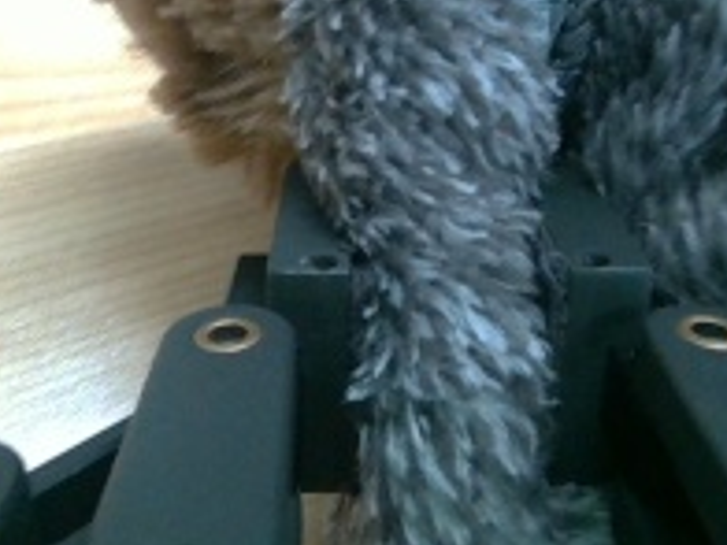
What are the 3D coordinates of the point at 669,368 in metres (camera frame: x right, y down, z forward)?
(0.026, 0.008, 0.070)

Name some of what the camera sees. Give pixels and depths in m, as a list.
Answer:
- cloth [424, 150]: 0.084 m

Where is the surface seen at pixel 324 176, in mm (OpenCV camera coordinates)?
(-4, -11, 89)

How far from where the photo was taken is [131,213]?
0.535 feet

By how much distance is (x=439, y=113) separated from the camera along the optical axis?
84 millimetres

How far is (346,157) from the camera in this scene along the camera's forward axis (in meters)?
0.086

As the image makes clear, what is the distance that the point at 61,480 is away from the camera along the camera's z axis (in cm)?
7.1

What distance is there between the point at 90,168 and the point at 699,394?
13.5 cm

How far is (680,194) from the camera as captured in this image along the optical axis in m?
0.092

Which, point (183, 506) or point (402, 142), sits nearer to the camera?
point (183, 506)

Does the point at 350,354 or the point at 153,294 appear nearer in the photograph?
the point at 350,354

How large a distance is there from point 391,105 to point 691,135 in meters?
0.035

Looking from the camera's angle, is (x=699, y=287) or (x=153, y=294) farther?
(x=153, y=294)

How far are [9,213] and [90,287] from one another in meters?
0.023

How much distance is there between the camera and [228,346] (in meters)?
0.075

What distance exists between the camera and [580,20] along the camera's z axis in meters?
0.097

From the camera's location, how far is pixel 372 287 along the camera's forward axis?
0.275ft

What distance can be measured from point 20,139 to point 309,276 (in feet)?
0.367
